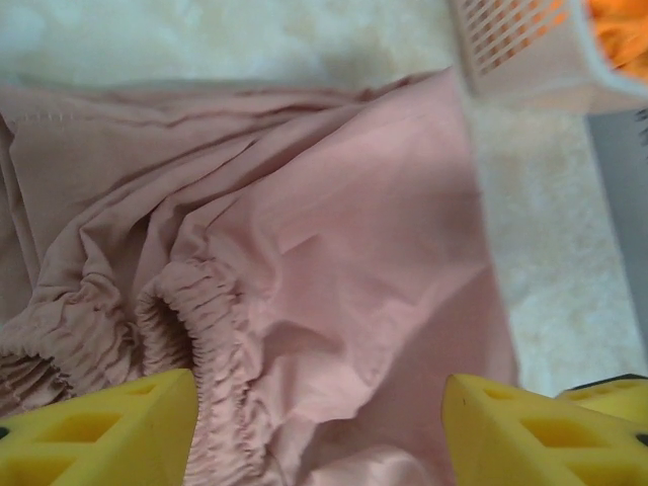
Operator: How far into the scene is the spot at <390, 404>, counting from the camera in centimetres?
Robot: 22
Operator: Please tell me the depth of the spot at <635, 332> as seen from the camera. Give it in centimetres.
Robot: 49
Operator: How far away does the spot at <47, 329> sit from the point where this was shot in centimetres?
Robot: 12
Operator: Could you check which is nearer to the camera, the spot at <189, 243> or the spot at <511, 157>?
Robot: spot at <189, 243>
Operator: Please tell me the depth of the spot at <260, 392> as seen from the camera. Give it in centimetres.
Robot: 16
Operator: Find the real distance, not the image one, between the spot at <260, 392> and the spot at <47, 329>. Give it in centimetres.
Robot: 8
